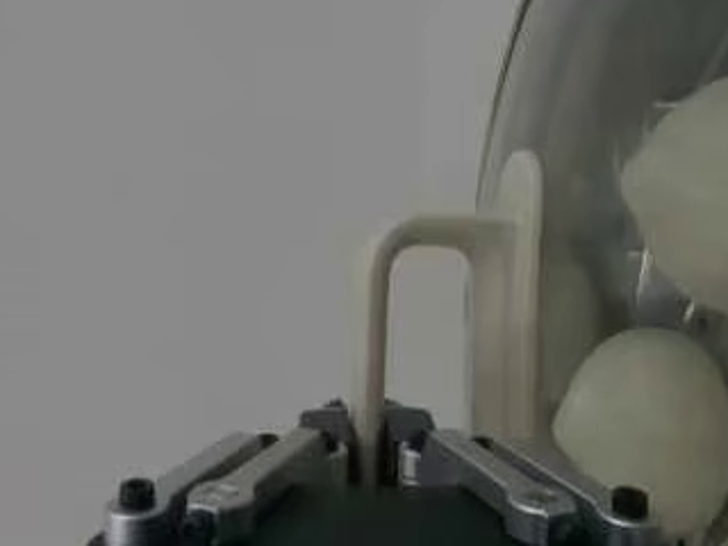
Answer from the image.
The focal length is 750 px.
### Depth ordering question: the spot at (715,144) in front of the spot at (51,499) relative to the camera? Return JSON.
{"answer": true}

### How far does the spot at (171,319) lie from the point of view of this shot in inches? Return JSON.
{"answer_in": 19.7}

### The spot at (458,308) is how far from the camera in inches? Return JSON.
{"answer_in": 21.0}

